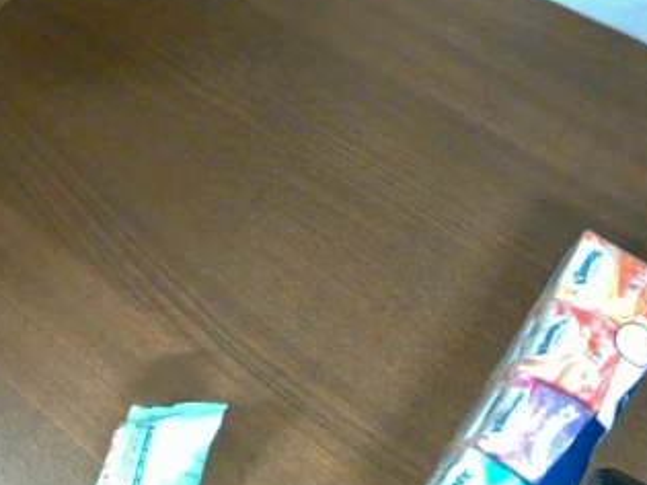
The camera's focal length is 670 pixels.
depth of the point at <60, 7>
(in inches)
23.5
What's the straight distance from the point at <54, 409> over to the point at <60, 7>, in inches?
14.7
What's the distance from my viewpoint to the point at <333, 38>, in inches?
23.0
